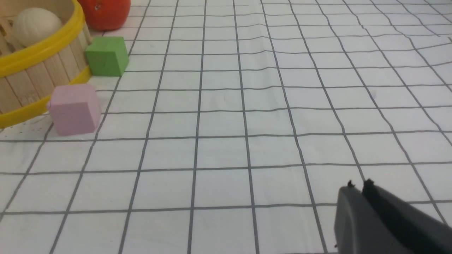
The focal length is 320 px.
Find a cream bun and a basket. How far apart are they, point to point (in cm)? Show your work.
Cream bun: pixel (35, 25), depth ~ 36.7 cm
Basket: pixel (35, 70), depth ~ 31.2 cm
Offset in the image plane ~ 7.1 cm
Depth offset = 36.7 - 31.2 = 5.5 cm
Distance = sqrt(offset in the image plane**2 + depth offset**2) = sqrt(7.1**2 + 5.5**2) = 9.0 cm
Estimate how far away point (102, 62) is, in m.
0.375
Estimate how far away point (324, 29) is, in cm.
47.8
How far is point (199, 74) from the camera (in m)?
0.390
